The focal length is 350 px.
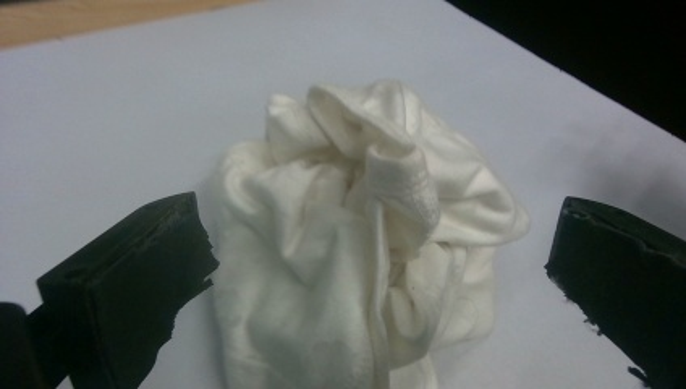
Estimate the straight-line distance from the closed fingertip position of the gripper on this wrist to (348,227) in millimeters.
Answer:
17

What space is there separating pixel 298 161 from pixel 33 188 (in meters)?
0.14

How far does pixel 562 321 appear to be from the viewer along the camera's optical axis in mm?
198

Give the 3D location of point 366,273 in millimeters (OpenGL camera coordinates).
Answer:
(8, -27, -121)

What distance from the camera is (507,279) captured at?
8.17 inches

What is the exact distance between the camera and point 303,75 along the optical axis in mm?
287

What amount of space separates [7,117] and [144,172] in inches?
3.46

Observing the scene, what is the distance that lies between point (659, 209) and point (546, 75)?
7.02 inches

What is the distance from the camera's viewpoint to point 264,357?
0.433 ft

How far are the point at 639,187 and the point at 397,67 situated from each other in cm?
23.0

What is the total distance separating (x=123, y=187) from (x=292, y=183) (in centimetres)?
10.9

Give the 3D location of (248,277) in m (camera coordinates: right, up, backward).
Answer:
(-0.040, -0.035, -0.147)

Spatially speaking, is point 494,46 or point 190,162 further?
point 494,46

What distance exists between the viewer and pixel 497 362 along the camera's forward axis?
17.6 cm

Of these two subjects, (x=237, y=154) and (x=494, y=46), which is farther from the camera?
(x=494, y=46)

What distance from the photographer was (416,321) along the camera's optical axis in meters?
0.12

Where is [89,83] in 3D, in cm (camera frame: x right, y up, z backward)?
(-16.9, 7.4, -23.3)

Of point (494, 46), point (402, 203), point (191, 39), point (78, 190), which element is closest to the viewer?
point (402, 203)

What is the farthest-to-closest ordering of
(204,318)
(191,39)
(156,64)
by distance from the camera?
1. (191,39)
2. (156,64)
3. (204,318)

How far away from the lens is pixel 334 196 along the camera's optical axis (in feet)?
0.47

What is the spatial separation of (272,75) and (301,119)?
13.5 centimetres

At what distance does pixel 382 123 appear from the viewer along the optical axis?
0.12 meters

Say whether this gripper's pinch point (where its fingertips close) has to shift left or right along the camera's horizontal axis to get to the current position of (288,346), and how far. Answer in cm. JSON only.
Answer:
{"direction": "left", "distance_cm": 2.9}

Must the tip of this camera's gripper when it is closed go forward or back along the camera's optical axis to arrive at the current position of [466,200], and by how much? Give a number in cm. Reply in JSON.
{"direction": "forward", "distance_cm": 3.0}

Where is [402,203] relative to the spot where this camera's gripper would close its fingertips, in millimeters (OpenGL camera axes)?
(9, 5, 0)

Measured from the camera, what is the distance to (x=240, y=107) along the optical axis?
0.25 metres

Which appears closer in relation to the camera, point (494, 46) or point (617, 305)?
point (617, 305)
